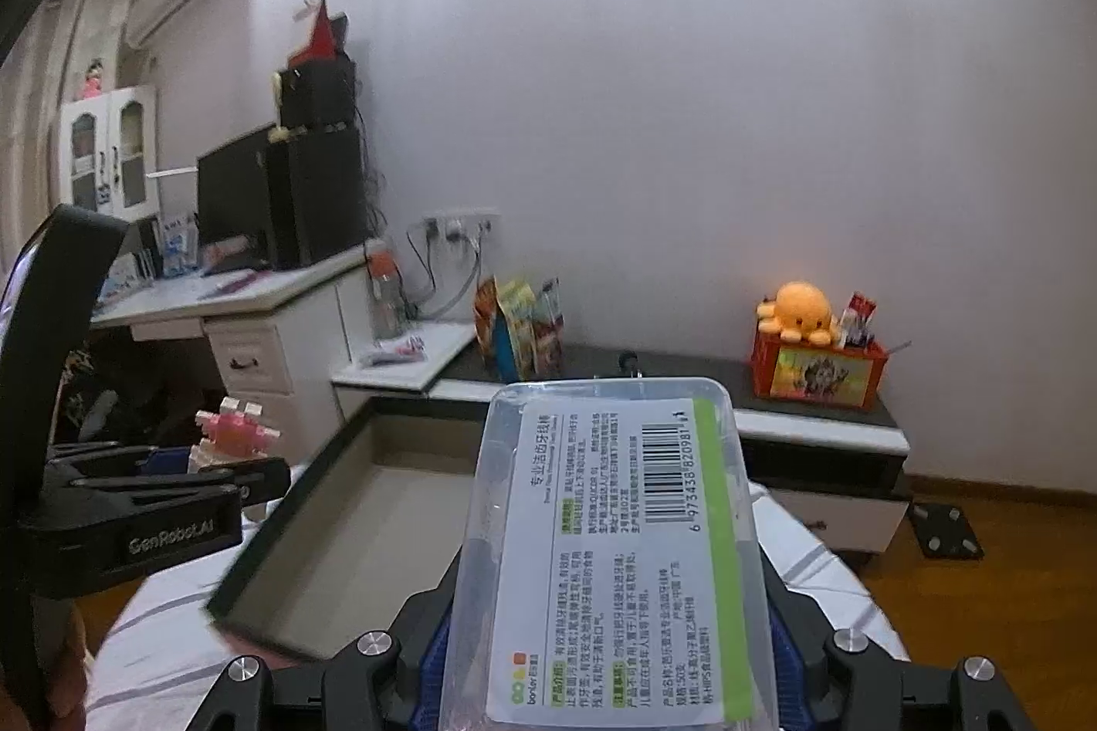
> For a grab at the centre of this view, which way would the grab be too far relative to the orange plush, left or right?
left
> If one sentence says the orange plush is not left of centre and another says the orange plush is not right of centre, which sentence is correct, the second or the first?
the first
